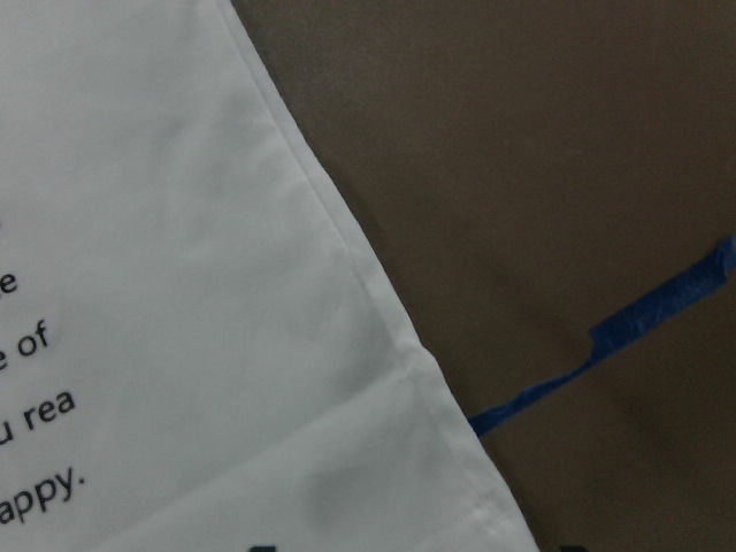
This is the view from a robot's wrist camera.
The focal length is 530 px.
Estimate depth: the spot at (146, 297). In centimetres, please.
17 centimetres
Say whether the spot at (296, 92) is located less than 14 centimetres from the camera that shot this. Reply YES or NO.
NO
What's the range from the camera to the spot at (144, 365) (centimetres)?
17 centimetres
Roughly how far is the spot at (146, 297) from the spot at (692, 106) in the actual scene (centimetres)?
19 centimetres
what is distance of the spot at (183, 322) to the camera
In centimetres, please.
17 centimetres
